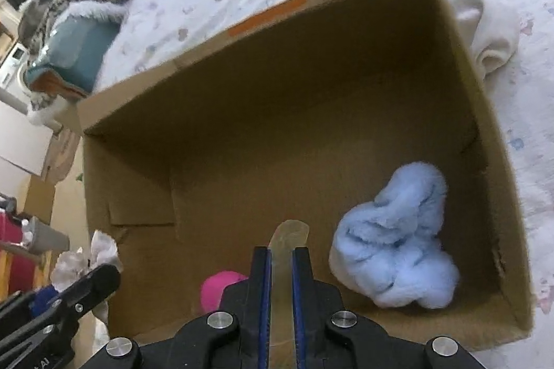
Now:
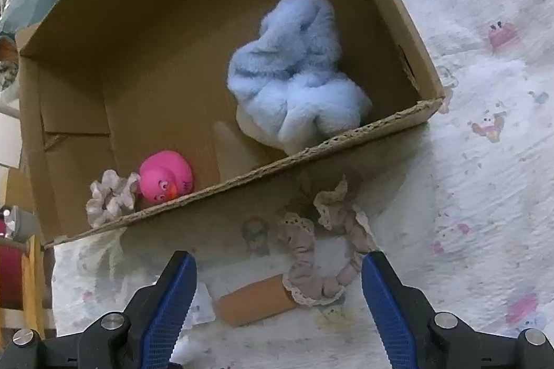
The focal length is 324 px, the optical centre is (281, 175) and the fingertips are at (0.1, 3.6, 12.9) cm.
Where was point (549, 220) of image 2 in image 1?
out of view
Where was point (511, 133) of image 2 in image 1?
out of view
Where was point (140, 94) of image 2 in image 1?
[215, 195]
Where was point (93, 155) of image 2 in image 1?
[159, 249]
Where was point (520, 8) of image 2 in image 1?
out of view
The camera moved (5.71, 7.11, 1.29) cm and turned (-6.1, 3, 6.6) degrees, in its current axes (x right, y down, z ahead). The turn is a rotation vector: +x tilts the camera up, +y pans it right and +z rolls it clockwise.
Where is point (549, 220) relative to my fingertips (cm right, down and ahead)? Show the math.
Same point in image 1: out of view, so can't triangulate
Depth ~ 11.6 cm
Right of the camera ~ 13.1 cm
Down from the camera ~ 2.2 cm
Offset = (right, down, depth) - fingertips = (13.1, 2.2, 11.6) - (0.1, 3.6, 12.9) = (13.0, -1.4, -1.3) cm
Would the fingertips close on that exact spot? no
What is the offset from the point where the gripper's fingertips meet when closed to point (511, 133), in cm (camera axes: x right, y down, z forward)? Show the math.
Same point in image 1: out of view, so can't triangulate
Depth ~ 14.2 cm
Right of the camera ~ 12.5 cm
Down from the camera ~ -2.3 cm
Offset = (right, down, depth) - fingertips = (12.5, -2.3, 14.2) - (0.1, 3.6, 12.9) = (12.4, -5.9, 1.3) cm
Would the fingertips close on that exact spot? no
